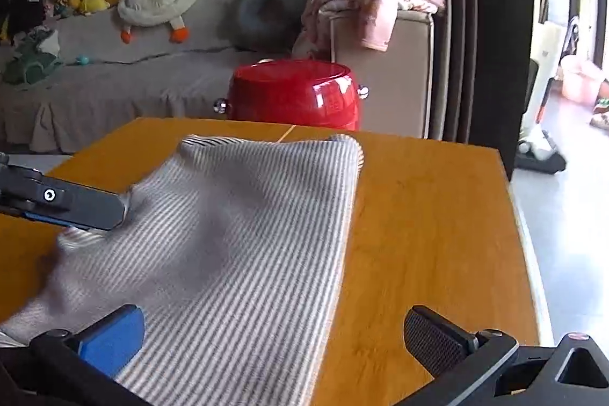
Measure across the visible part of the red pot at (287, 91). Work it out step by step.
True size ≈ 25.2 cm
Opposite edges: (229, 86), (364, 98)
Apparent size = √((364 − 229)² + (98 − 86)²) = 136 px
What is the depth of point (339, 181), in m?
0.284
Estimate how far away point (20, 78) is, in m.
1.595
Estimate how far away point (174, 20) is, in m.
1.600
